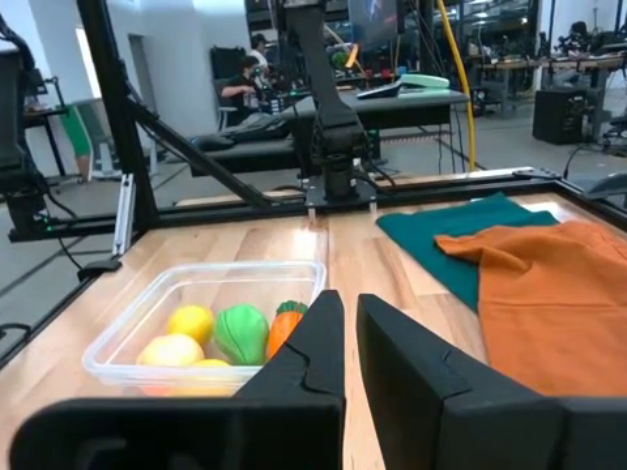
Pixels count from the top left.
The container @ (205, 325) is how far from the camera?
Answer:
approximately 38.9 cm
how far away is the spot at (284, 379) from the camera in this shot
Answer:
approximately 6.3 cm
In terms of distance to the camera, which is greater: the spot at (541, 264) or the spot at (597, 81)?
Answer:
the spot at (597, 81)
I want to know how far the spot at (303, 60) is from the camera.
Answer:
approximately 76.6 cm
Compute the depth of the spot at (400, 81) in camera coordinates.
Answer:
approximately 109.6 cm
